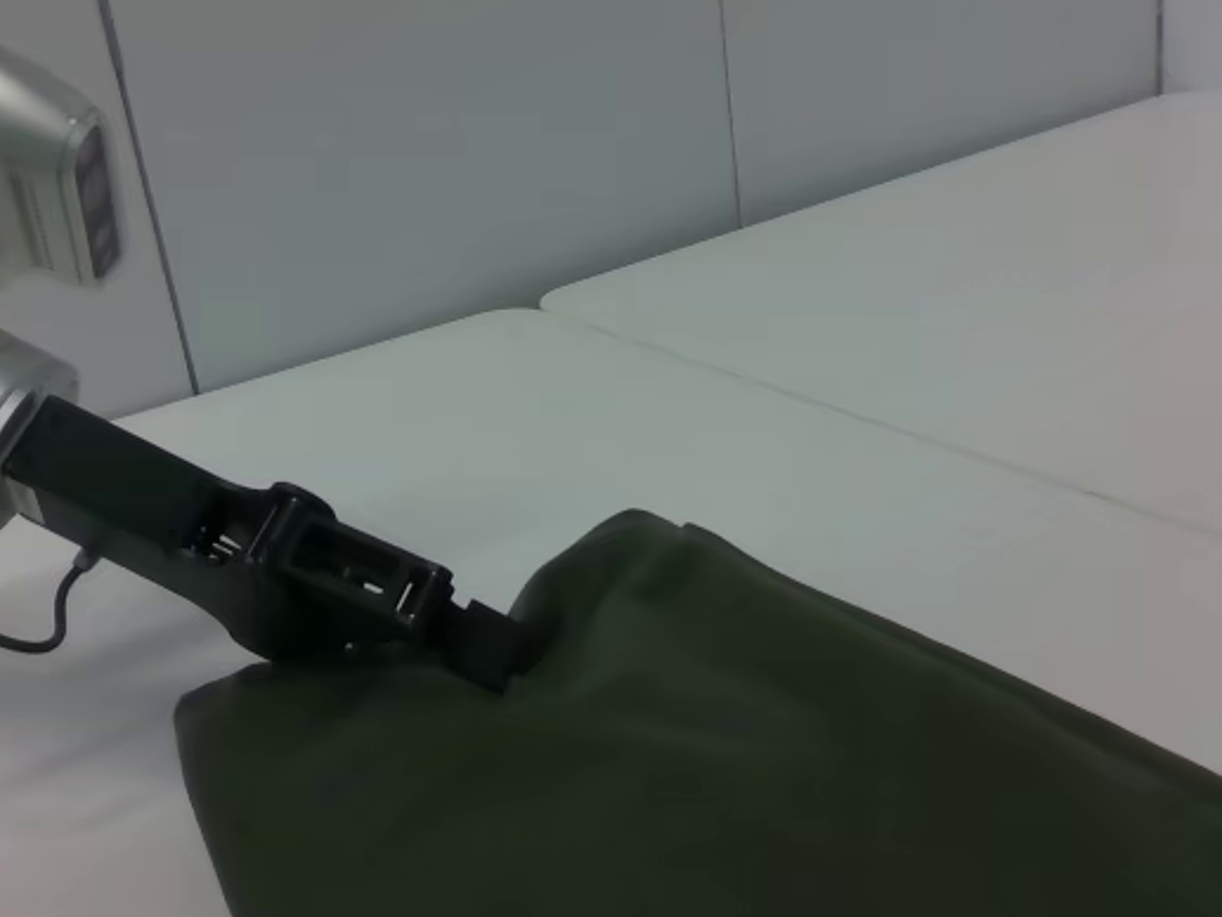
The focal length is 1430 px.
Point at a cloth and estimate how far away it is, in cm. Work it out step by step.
Position in the image: (731, 757)
Edges: (178, 729), (1119, 729)
Span in pixels = 1119 - 178 = 941 px
Actual span ≈ 26.9 cm
Depth = focal length × actual span / span in pixels = 1430 × 26.9 / 941 = 40.9 cm
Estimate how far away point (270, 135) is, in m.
0.79
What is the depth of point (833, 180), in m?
0.99
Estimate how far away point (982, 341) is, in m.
0.68
